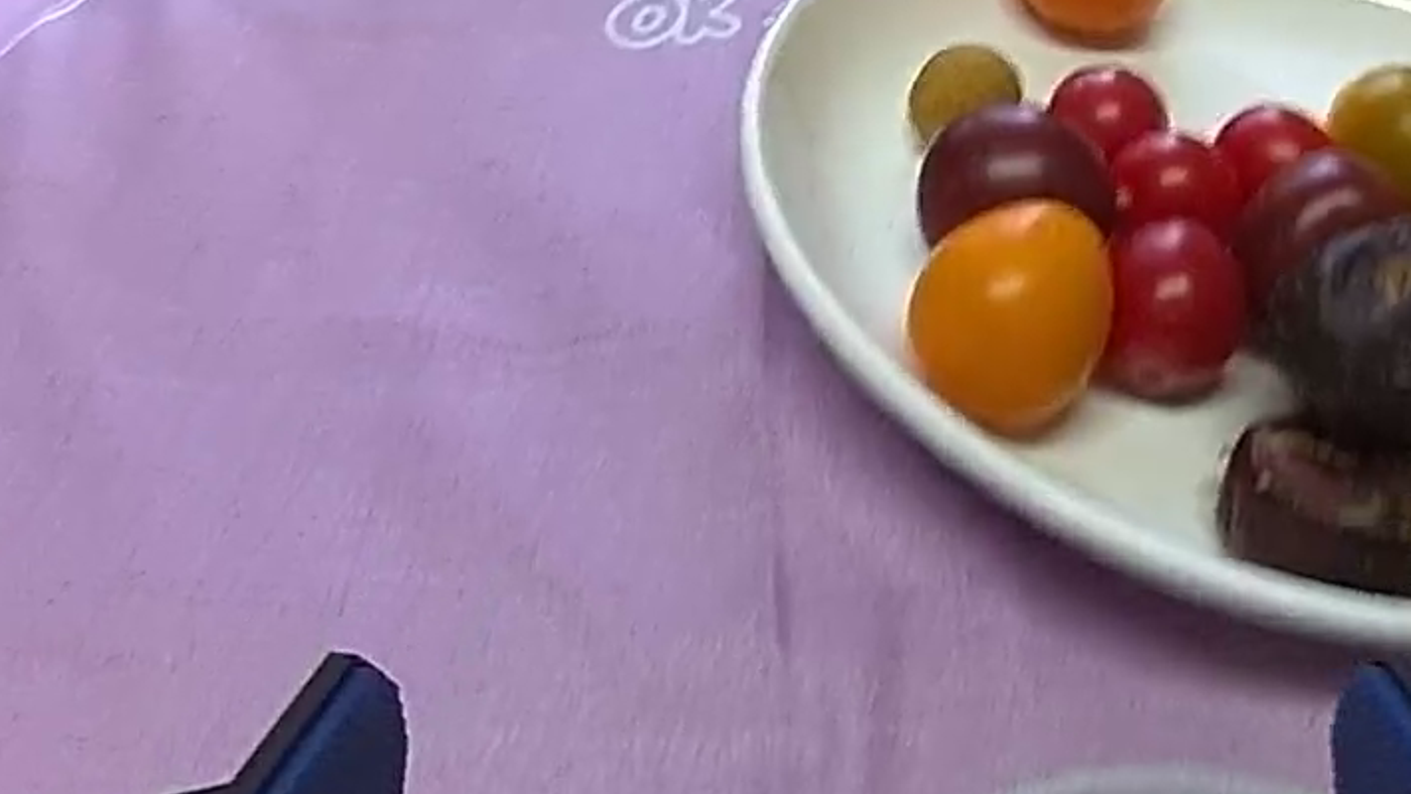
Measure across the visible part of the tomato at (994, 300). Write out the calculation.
Actual size ≈ 3.4 cm
Edges: (926, 266), (1102, 354)
Size in pixels = √((1102 − 926)² + (354 − 266)²) = 197 px
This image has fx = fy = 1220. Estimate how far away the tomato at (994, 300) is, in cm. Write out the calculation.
Distance from the camera = focal length × actual size / size in pixels = 1220 × 3.4 / 197 = 21.1 cm
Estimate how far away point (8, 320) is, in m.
0.247
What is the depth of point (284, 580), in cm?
20.6
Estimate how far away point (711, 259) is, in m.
0.266
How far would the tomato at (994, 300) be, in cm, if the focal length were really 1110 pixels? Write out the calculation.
Distance from the camera = focal length × actual size / size in pixels = 1110 × 3.4 / 197 = 19.2 cm
